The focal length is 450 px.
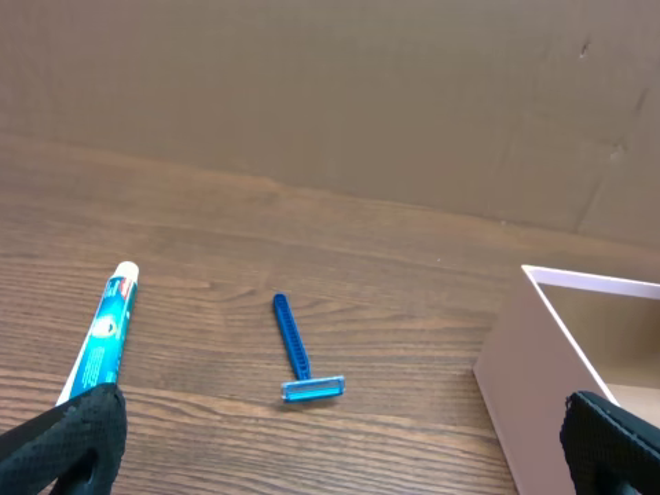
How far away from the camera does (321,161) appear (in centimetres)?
60.2

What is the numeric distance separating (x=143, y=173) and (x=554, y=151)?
53.2 centimetres

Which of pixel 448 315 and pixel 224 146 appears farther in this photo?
pixel 224 146

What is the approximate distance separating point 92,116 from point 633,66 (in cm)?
67.6

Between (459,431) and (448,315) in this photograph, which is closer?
(459,431)

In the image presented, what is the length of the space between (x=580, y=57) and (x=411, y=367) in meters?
0.435

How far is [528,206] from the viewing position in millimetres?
621

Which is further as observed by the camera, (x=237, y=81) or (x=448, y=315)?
(x=237, y=81)

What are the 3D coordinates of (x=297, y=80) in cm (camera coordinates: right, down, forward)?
(-3.9, -20.4, 54.8)

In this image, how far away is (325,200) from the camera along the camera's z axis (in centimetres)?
59.0

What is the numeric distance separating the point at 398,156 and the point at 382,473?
41.9cm

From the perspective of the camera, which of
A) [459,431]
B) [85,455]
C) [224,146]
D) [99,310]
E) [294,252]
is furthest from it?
[224,146]

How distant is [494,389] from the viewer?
0.319 meters

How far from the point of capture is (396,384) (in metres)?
0.332

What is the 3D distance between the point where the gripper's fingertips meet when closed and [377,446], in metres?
0.213

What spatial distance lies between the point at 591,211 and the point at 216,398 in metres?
0.574

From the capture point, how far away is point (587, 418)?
0.084 meters

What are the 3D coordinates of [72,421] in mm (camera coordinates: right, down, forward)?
(-45, 30, 79)

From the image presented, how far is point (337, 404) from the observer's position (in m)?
0.307

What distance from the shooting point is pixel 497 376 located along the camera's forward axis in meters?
0.317

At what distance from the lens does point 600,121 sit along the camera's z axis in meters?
0.556

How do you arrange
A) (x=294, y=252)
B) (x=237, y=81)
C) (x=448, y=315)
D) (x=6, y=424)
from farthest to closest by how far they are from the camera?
(x=237, y=81) > (x=294, y=252) > (x=448, y=315) > (x=6, y=424)

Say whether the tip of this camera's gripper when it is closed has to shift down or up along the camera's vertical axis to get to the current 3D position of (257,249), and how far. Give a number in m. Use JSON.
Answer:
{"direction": "up", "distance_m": 0.032}

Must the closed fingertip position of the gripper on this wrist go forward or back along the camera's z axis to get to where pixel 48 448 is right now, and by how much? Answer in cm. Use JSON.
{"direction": "back", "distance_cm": 2.2}

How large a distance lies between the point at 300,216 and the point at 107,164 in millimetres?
255

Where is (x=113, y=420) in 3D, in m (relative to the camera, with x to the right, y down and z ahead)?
(-0.044, 0.035, 0.093)

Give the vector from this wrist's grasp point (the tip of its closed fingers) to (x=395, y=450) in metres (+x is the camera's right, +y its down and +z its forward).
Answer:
(0.039, 0.096, 0.188)
